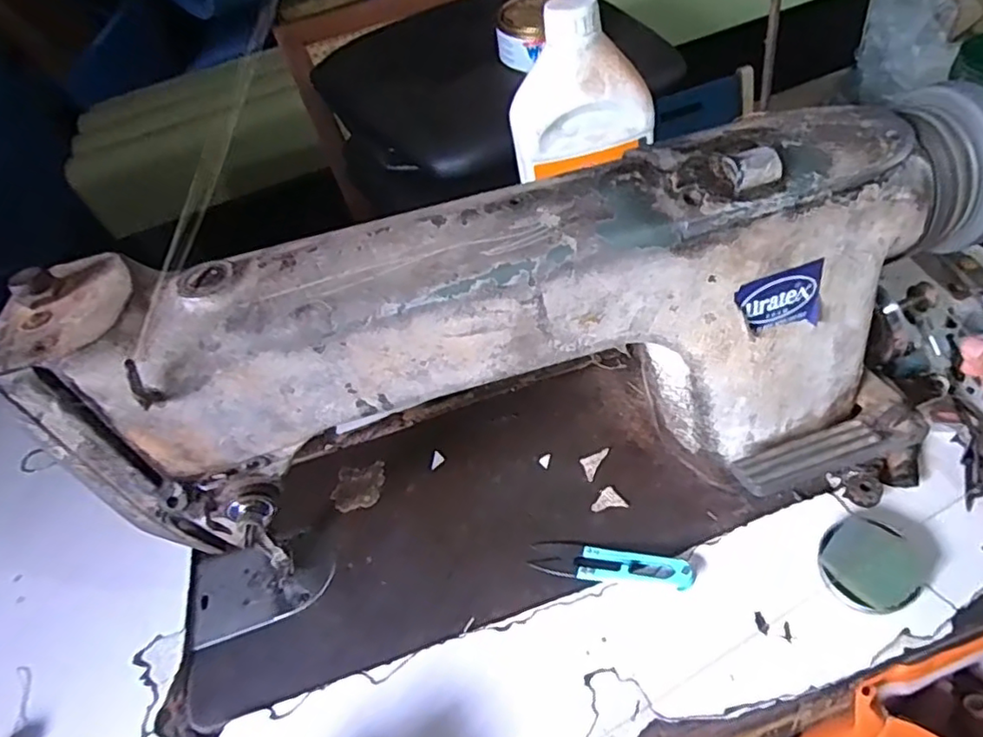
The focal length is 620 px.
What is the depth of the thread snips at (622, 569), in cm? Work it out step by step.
Endpoints: (533, 551), (696, 574)
Physical size ≈ 10.4 cm
Size in the image = √((696 − 533)² + (574 − 551)²) = 165 px
Depth = focal length × physical size / size in the image = 620 × 10.4 / 165 = 39.1 cm
